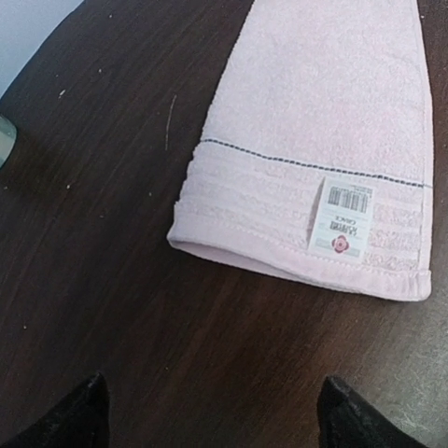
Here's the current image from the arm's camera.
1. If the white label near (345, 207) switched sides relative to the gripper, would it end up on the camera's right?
No
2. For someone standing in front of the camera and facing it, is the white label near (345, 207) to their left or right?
Left
